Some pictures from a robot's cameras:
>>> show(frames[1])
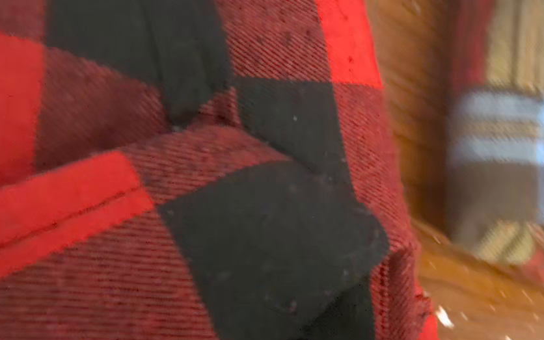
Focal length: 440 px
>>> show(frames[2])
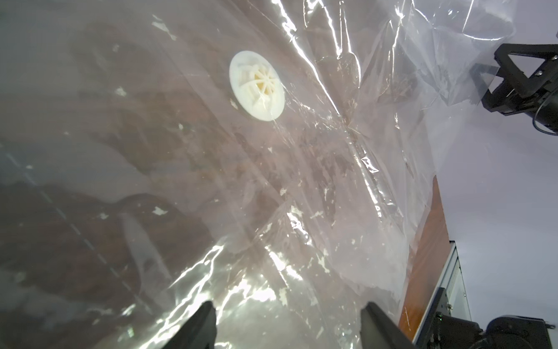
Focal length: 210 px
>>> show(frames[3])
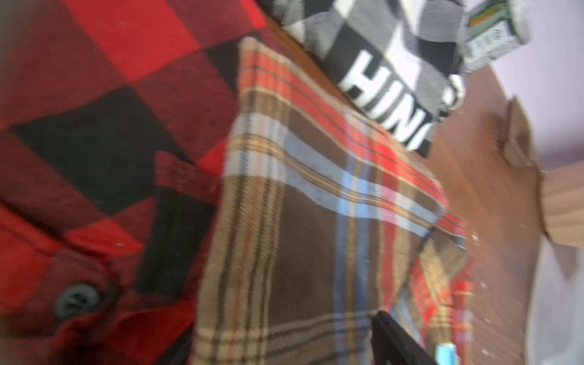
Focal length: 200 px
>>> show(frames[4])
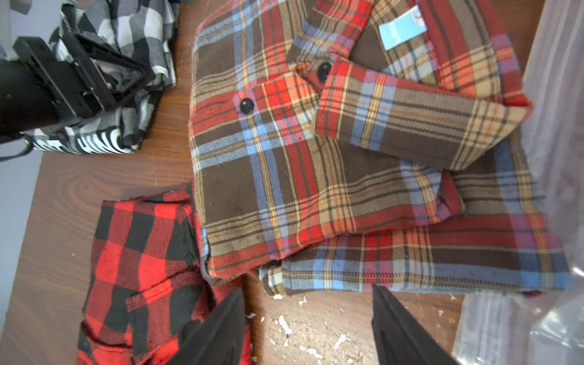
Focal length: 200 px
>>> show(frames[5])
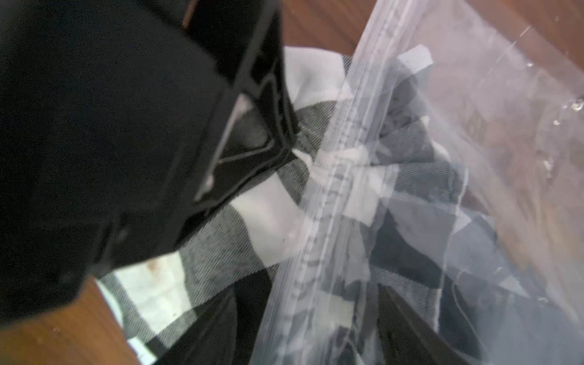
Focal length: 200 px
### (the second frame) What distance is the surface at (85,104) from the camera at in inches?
As far as I can tell, the surface at (85,104) is 4 inches from the camera.

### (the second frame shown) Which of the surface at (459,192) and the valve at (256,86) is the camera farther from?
Between the surface at (459,192) and the valve at (256,86), the one lying at greater depth is the surface at (459,192).

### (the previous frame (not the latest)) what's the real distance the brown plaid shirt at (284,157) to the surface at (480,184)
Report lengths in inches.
The actual distance between the brown plaid shirt at (284,157) and the surface at (480,184) is close to 6 inches.

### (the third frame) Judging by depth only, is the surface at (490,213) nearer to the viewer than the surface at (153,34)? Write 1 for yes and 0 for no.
0

